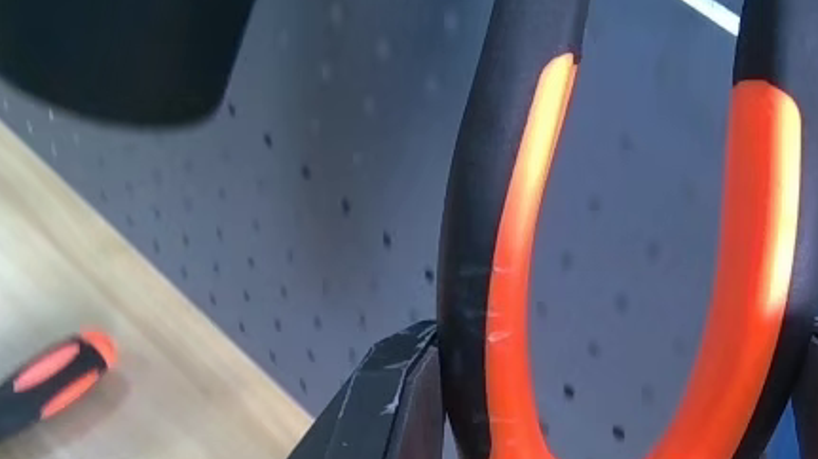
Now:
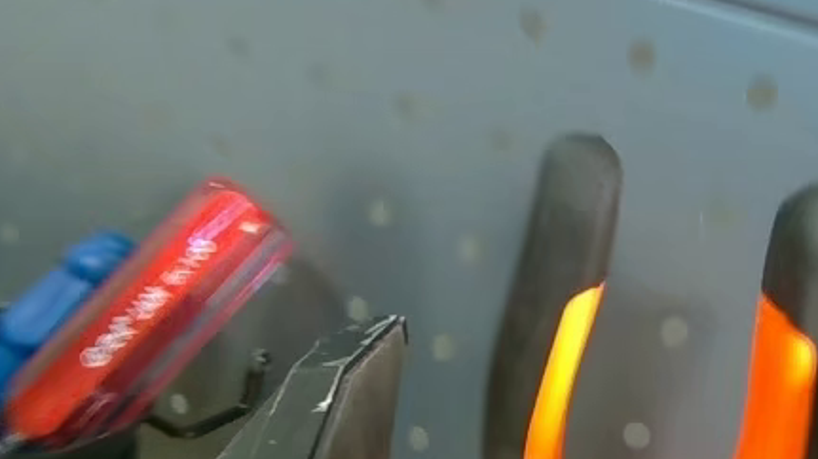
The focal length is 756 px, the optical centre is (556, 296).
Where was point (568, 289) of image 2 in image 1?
moved
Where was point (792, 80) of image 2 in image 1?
out of view
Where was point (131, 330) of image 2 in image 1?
out of view
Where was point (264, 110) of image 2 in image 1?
out of view
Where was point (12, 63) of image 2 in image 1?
out of view
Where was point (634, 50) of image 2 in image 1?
out of view
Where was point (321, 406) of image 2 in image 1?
on the gripper
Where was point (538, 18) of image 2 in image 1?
out of view
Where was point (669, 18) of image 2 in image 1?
out of view
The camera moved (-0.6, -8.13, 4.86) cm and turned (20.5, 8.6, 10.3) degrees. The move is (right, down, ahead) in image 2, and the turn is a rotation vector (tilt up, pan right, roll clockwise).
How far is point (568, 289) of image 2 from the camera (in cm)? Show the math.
In image 1: it moved, so can't triangulate
Estimated depth ≈ 10.8 cm
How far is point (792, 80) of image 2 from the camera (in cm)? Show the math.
In image 1: out of view, so can't triangulate
Estimated depth ≈ 13.9 cm
